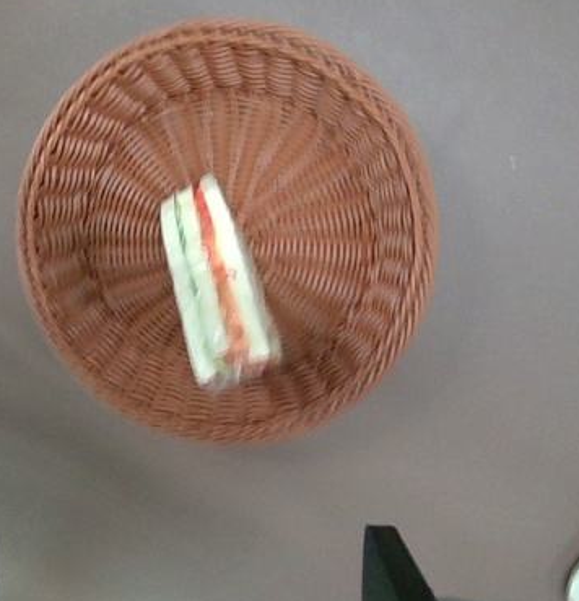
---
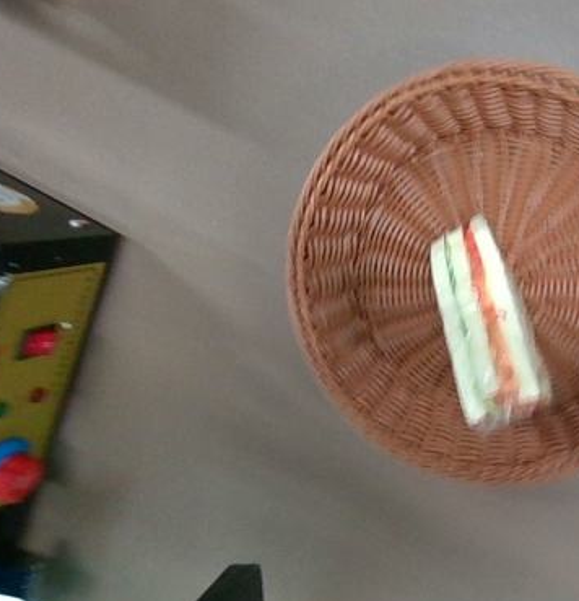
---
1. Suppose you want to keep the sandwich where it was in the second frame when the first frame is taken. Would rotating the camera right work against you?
yes
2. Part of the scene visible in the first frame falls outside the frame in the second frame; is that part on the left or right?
right
